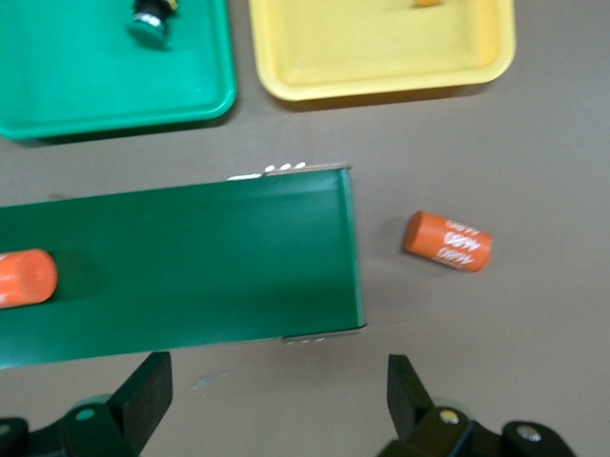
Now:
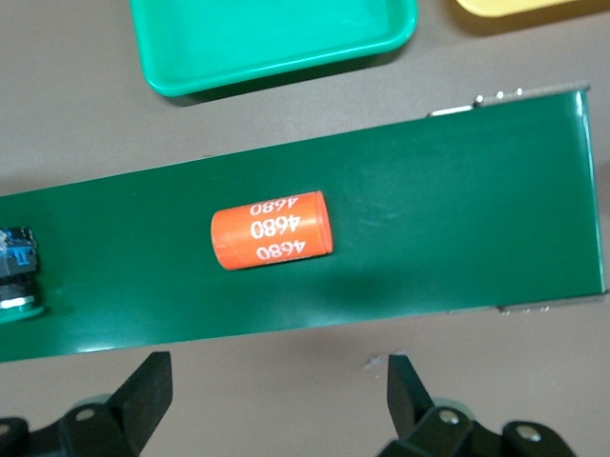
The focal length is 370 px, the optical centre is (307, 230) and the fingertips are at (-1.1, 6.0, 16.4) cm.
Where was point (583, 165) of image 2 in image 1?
[347, 226]
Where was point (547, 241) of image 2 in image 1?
[317, 286]
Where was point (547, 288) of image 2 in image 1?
[319, 324]
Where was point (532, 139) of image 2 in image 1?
[306, 204]
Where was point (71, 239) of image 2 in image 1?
out of view
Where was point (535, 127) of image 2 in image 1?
[308, 194]
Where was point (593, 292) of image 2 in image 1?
[352, 327]
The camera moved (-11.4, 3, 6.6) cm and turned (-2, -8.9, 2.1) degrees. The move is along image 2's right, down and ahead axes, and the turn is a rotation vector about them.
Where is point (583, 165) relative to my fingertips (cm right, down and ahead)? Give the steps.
Same point in image 1: (347, 226)
Lens distortion: small
With the camera's turn undone = (347, 226) rotated by (2, 8.9, -2.1) degrees = (406, 210)
Parallax in x = 406 - 583 = -177 px
Pixels from centre = 406 - 307 = 99 px
Depth = (focal length * move right - pixels from centre * move ahead) / parallax = (370 * (-11.4) - 99 * 6.6) / (-177) = (-4218 - 653.4) / (-177) = -4871.4 / (-177) = 27.5 cm
Right of the camera ≈ 20.8 cm
Down from the camera ≈ -4.9 cm
Offset = (right, down, depth) - fingertips = (20.8, -4.9, 27.5) - (-1.1, 6.0, 16.4) = (21.9, -10.9, 11.1) cm
Between the fingers? no
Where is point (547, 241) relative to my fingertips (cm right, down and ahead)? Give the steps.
Same point in image 1: (317, 286)
Lens distortion: small
With the camera's turn undone = (317, 286) rotated by (2, 8.9, -2.1) degrees = (377, 272)
Parallax in x = 377 - 547 = -170 px
Pixels from centre = 377 - 307 = 70 px
Depth = (focal length * move right - pixels from centre * move ahead) / parallax = (370 * (-11.4) - 70 * 6.6) / (-170) = (-4218 - 462) / (-170) = -4680 / (-170) = 27.5 cm
Right of the camera ≈ 18.0 cm
Down from the camera ≈ 0.8 cm
Offset = (right, down, depth) - fingertips = (18.0, 0.8, 27.5) - (-1.1, 6.0, 16.4) = (19.1, -5.2, 11.1) cm
Between the fingers? no
